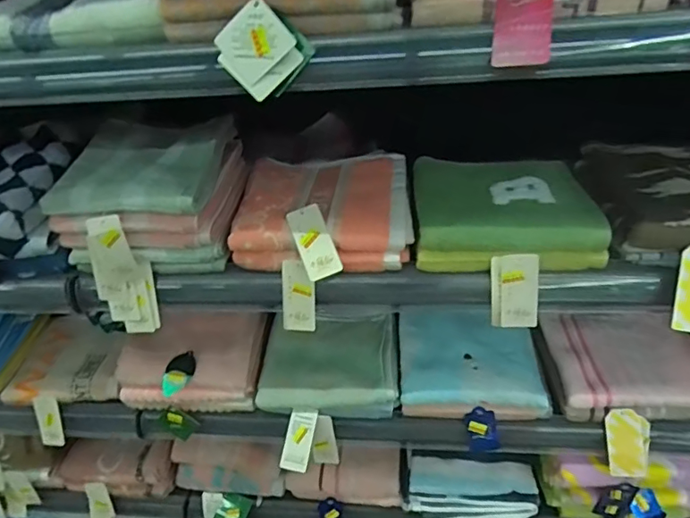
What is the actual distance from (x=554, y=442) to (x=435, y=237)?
36.8 centimetres

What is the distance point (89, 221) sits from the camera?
1.692 ft

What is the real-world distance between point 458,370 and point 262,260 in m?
0.310

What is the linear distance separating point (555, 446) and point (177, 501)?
0.637m

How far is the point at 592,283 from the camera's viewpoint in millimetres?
520

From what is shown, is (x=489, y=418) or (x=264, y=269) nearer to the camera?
(x=264, y=269)

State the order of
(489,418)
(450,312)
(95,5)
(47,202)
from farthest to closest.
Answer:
(450,312) > (489,418) > (47,202) > (95,5)

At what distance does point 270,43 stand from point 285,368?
45.6cm

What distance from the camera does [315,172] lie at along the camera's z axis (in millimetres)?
641

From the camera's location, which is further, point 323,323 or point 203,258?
point 323,323

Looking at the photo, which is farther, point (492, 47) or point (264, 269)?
point (264, 269)

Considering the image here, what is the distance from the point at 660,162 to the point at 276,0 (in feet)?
1.422

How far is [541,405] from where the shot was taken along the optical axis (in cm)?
65.0

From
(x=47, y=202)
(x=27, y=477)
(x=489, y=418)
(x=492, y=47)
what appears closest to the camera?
(x=492, y=47)

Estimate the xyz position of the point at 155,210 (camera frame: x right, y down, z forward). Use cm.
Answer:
(-18.7, -4.8, 50.5)

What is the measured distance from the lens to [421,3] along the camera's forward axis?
39.1 cm

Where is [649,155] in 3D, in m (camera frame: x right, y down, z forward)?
(0.330, -0.112, 0.557)

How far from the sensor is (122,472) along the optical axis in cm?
86.3

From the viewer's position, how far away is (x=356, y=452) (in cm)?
83.1

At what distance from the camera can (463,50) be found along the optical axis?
0.388 m

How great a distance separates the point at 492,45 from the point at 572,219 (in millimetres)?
207

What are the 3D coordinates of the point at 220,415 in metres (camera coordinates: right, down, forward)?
(-0.175, 0.220, 0.721)

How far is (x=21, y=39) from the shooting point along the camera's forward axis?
451mm
